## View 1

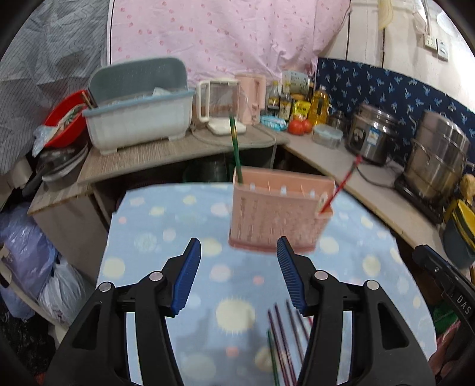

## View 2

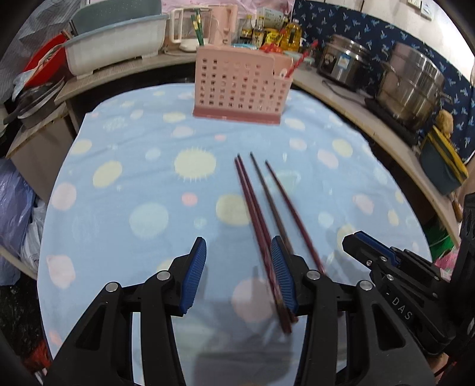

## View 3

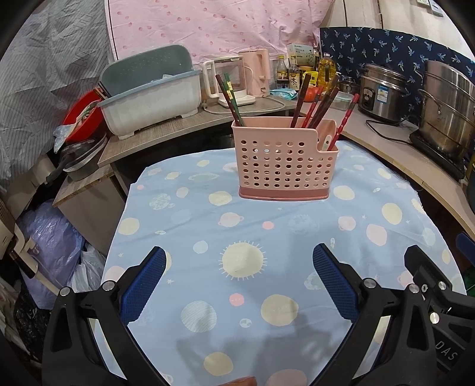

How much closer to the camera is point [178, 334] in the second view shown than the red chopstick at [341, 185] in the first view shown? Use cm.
18.6 centimeters.
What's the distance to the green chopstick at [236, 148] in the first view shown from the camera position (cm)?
30.6 centimeters.
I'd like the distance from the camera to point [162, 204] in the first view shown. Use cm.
43.8 centimeters.
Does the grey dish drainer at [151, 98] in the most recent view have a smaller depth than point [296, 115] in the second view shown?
No.
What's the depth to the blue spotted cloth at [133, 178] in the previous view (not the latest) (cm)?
22.6 centimeters.
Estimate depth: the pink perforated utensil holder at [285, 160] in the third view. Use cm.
29.9 centimeters.
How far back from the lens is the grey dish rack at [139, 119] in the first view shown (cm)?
49.8 centimeters.
